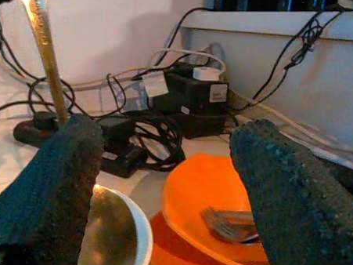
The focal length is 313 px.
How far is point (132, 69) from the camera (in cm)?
72.6
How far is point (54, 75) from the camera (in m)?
0.170
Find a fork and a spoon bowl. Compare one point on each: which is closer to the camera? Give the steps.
Fork: pixel (229, 223), depth ~ 31.2 cm
Spoon bowl: pixel (106, 236), depth ~ 24.4 cm
Compare the depths: 24.4 < 31.2
Closer: spoon bowl
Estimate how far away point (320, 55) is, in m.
0.449
